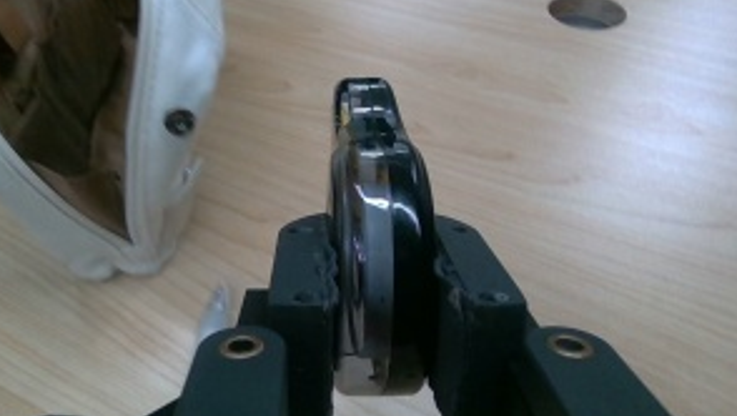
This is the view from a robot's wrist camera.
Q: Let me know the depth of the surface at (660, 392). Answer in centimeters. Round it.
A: 20 centimeters
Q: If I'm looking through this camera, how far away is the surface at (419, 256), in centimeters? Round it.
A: 9 centimeters
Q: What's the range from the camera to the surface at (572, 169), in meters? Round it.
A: 0.27 meters
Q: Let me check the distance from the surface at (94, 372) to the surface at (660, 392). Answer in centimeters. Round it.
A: 21 centimeters
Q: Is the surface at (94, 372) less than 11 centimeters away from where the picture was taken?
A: Nope
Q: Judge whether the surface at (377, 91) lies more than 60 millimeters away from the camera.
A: Yep
